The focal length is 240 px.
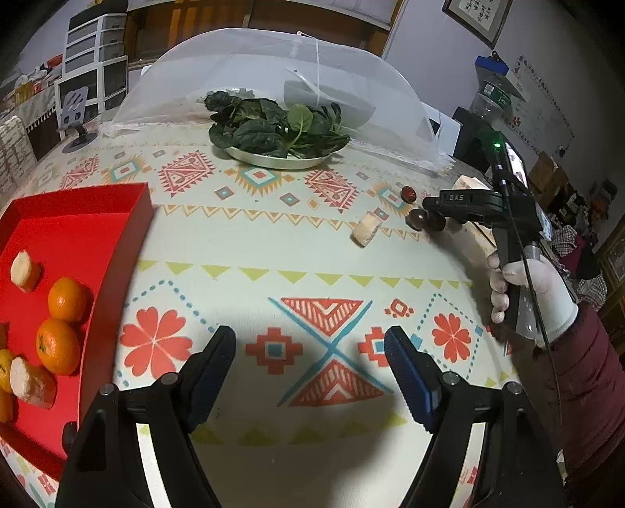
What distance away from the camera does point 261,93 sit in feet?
1.317

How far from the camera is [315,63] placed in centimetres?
36.2

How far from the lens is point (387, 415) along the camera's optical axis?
0.136 metres

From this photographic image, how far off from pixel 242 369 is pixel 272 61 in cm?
52.7

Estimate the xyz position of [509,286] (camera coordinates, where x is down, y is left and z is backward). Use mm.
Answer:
(22, -206, -185)

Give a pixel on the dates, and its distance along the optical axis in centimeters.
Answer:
[416, 219], 27.0 centimeters

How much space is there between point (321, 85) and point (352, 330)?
484 mm

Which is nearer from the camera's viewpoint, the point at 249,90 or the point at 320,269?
the point at 320,269

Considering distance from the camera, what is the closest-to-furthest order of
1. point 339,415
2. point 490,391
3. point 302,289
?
1. point 490,391
2. point 339,415
3. point 302,289

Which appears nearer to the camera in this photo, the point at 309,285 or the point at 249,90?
the point at 309,285

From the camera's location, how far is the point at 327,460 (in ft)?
0.359

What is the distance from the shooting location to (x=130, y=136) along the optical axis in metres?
0.274

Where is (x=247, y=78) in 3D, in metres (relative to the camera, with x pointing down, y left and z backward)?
(-0.378, 0.127, -0.366)

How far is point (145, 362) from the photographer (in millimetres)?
117

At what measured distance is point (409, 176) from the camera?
39.5 centimetres

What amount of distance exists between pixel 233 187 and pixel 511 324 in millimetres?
330

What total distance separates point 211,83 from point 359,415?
1.787 feet

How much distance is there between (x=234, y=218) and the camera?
0.700 ft

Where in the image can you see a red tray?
(74, 219)

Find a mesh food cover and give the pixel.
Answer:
[273, 82]
